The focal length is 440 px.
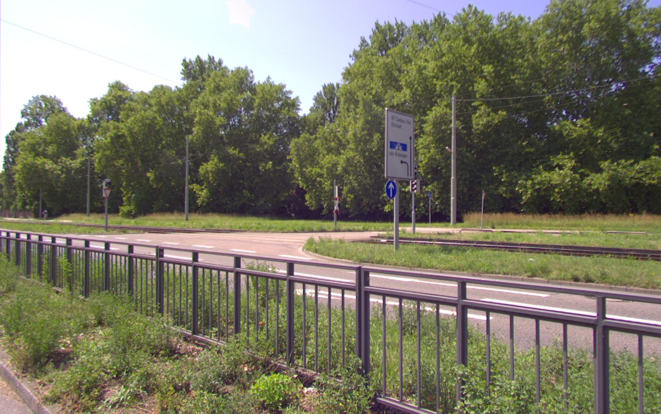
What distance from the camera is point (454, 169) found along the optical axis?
117 ft

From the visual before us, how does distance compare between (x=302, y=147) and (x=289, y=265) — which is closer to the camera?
(x=289, y=265)

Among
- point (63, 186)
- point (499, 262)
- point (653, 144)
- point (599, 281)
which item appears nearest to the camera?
point (599, 281)

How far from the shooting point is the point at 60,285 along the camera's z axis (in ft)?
24.5

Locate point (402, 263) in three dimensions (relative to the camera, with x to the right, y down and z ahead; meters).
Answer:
(2.06, 1.55, 12.51)

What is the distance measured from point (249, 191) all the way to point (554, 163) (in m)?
42.9

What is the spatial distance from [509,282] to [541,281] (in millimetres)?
701

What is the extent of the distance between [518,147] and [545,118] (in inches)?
196

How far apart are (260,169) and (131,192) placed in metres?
20.9

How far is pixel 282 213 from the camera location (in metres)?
69.7

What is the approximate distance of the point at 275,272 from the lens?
11.3 m

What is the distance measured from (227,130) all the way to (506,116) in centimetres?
4192

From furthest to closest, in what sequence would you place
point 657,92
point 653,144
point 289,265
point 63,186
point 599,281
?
point 63,186, point 657,92, point 653,144, point 289,265, point 599,281

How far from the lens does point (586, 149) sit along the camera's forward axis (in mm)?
38421

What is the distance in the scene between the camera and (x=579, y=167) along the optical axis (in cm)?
3919

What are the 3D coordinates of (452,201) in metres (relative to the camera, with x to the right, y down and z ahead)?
(11.86, -0.55, 42.80)

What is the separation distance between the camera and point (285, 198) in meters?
73.6

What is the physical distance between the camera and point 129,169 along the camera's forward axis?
7067 centimetres

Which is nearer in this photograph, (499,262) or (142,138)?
(499,262)

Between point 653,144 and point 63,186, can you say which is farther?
point 63,186

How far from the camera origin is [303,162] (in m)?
53.7

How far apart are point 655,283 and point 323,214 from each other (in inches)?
2286

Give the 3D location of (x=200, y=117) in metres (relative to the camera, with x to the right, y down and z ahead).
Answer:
(-18.99, -12.75, 64.27)
